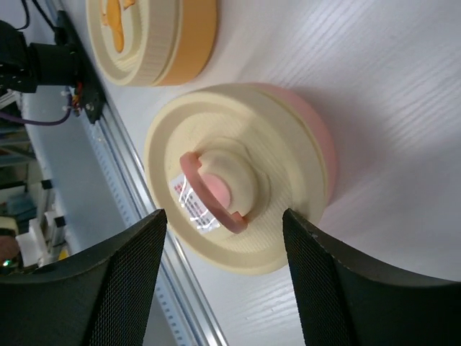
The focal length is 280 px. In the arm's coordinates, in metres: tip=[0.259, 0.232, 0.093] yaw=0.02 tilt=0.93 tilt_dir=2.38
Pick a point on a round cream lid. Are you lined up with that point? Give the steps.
Round cream lid: pixel (233, 158)
Going straight down, the gripper lands at: (223, 213)
Offset right in the picture ≈ -0.003 m
Offset up in the picture ≈ 0.027 m
Picture right, in the arm's axes = (cos(yaw), sin(yaw)) = (cos(0.02), sin(0.02)) = (1.000, 0.020)
Picture up, in the arm's axes = (-sin(yaw), cos(yaw)) = (-0.020, 1.000)
Move = offset right × picture right + offset up × picture up = -0.003 × (1.000, 0.020) + 0.027 × (-0.020, 1.000) = (-0.004, 0.027) m
New position = tip + move = (0.259, 0.232) + (-0.004, 0.027) = (0.255, 0.259) m
Distance to move = √((-0.004)² + 0.027²) = 0.027 m
Lined up (within 0.02 m)? 0.027 ≥ 0.02, so no
